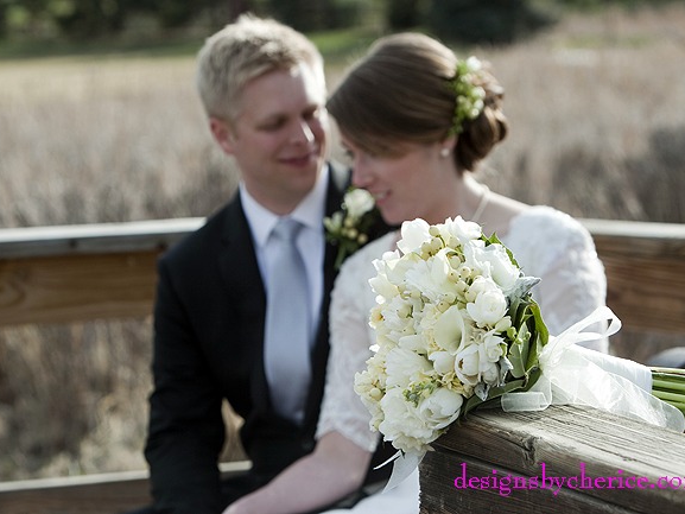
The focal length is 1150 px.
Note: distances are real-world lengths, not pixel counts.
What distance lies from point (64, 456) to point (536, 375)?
3535mm

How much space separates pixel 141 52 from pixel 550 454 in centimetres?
3150

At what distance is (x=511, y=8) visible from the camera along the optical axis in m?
27.4

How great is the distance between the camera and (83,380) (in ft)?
16.0

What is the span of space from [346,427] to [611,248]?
1098mm

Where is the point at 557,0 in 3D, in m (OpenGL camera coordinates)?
(6.72, 8.02, -35.85)

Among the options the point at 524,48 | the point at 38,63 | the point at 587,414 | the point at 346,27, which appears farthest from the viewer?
the point at 346,27

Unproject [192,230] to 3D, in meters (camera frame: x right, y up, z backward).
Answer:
(-0.47, 0.08, -3.62)

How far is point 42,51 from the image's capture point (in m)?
34.5

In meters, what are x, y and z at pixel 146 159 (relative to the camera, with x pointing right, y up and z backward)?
(-1.04, 0.52, -6.12)

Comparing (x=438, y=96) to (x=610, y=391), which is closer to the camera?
(x=610, y=391)

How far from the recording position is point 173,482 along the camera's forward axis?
9.87ft

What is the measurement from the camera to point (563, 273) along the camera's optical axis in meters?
2.66

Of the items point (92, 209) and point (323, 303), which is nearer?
point (323, 303)

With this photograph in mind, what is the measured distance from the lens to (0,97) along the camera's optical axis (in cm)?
1031

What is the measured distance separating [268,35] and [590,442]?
2063 mm

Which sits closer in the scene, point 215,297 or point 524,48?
point 215,297

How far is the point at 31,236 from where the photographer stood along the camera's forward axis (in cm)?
351

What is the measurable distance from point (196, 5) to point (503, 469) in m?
40.1

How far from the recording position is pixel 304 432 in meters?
3.05

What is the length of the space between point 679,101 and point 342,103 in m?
5.55

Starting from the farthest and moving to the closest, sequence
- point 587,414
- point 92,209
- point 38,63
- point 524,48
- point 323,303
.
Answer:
1. point 38,63
2. point 524,48
3. point 92,209
4. point 323,303
5. point 587,414

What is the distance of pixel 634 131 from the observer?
21.9 ft
